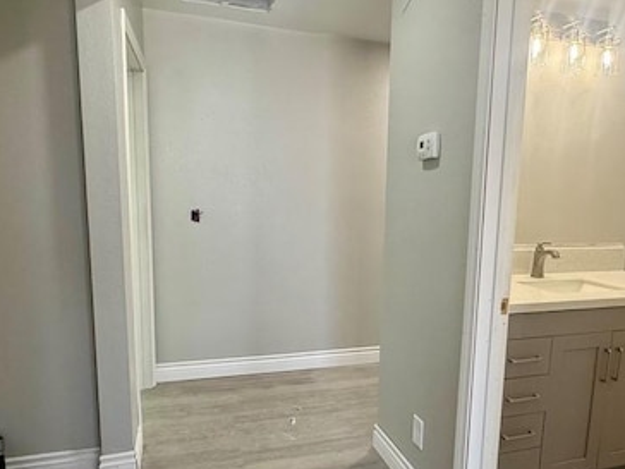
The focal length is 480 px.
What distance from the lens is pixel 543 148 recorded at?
2405mm

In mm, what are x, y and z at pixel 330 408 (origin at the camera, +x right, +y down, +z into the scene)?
(116, 1053, 2827)

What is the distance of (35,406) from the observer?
2064 mm

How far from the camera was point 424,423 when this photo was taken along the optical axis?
1875mm

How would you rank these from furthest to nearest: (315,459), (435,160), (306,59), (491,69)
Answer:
(306,59) > (315,459) > (435,160) > (491,69)

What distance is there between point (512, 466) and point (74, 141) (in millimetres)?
2182

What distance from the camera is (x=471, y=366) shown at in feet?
5.05

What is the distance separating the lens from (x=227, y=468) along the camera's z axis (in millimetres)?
2187

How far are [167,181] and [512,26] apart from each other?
7.40 ft

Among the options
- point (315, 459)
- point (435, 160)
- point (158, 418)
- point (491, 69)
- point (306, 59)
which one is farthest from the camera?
point (306, 59)

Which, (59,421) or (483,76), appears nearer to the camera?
(483,76)

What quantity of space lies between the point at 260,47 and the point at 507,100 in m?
2.09

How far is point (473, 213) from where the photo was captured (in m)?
1.53

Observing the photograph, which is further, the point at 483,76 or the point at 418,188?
the point at 418,188

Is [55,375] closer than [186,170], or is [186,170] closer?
[55,375]

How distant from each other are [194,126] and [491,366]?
2.34 meters

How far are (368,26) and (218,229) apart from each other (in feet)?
5.21

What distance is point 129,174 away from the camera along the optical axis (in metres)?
2.47

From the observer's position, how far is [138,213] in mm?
2966

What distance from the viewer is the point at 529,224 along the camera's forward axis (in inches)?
94.9

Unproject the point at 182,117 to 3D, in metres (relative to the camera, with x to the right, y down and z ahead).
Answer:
(-0.79, -0.71, 3.10)

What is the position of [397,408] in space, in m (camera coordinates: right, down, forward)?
(0.40, 0.80, 2.13)

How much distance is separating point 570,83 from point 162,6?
229 centimetres
